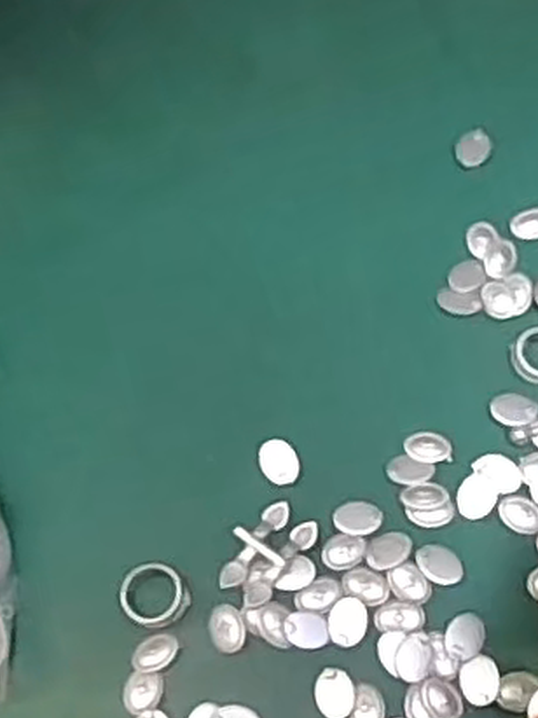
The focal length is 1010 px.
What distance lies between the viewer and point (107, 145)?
49.7 cm

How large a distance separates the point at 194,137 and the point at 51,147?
68mm

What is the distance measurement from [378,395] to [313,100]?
15.5cm

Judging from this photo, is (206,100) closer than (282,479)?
No

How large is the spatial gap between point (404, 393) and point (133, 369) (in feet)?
0.396

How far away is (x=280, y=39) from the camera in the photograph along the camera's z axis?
0.509 meters

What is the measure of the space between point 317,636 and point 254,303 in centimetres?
15.4

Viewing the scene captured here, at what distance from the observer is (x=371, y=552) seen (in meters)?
0.398

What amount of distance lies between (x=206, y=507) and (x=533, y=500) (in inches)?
5.25

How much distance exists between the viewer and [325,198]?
1.556ft

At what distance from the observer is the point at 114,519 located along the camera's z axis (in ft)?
1.357

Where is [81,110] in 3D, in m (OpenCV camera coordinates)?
(-0.089, -0.117, 0.504)

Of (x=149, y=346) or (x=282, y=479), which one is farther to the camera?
(x=149, y=346)

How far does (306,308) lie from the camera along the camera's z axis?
453 mm

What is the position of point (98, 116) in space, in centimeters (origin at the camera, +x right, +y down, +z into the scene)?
(-8.1, -11.4, 50.2)

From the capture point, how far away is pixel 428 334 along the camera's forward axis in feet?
1.435

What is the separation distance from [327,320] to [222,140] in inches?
4.25

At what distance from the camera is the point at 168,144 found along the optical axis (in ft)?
1.625

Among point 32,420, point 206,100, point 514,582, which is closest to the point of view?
point 514,582

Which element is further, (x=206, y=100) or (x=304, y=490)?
(x=206, y=100)

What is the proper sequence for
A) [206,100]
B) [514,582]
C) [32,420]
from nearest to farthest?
1. [514,582]
2. [32,420]
3. [206,100]

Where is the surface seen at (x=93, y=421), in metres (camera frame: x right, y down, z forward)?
(-0.076, 0.028, 0.438)

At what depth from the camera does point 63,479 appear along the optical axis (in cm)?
42.4
